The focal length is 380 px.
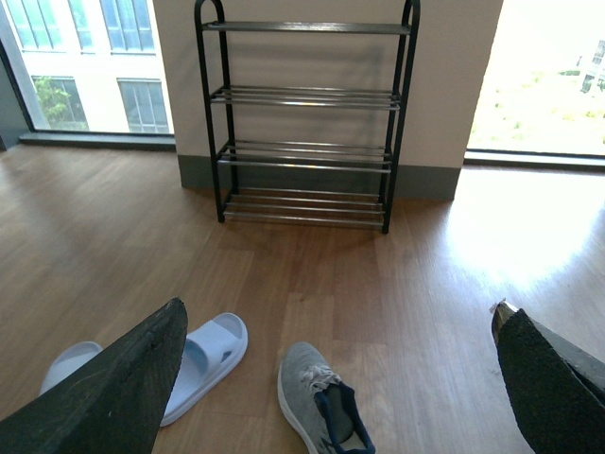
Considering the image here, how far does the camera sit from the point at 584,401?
7.0 centimetres

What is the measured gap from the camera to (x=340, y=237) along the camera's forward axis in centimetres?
103.8

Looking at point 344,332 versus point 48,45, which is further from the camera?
point 48,45

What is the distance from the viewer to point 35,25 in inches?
60.86

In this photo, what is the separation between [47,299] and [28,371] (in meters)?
0.204

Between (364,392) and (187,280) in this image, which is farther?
(187,280)

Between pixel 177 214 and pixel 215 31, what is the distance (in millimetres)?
529

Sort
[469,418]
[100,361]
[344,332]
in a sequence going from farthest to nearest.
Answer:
1. [344,332]
2. [469,418]
3. [100,361]

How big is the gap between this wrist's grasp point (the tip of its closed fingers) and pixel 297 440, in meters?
0.567

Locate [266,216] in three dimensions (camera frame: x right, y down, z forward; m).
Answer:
(-0.106, -0.047, 1.119)

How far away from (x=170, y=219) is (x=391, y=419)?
2.700 ft

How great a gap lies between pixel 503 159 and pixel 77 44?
5.888ft

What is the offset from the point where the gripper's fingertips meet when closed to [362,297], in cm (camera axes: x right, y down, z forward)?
(12.6, 12.4, 73.9)

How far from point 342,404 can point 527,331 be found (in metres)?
0.505

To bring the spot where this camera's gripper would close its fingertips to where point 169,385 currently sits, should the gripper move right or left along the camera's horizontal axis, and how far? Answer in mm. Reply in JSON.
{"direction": "left", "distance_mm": 41}

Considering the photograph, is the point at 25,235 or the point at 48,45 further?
the point at 48,45

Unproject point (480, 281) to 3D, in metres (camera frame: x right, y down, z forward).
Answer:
(0.421, 0.116, 0.885)

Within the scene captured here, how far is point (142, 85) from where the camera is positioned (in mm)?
1619

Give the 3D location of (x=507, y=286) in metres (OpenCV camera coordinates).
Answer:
(0.478, 0.126, 0.873)

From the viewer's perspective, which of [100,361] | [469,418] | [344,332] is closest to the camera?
[100,361]

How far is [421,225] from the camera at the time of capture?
42.85 inches

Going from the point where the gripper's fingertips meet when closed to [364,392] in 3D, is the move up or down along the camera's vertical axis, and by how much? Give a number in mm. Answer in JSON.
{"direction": "down", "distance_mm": 255}

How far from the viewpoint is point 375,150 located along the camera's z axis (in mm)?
1169

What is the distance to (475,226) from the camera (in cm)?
108.6

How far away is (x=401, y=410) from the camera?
62.2 cm

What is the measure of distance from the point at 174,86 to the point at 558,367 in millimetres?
1242

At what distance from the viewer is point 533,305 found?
2.697ft
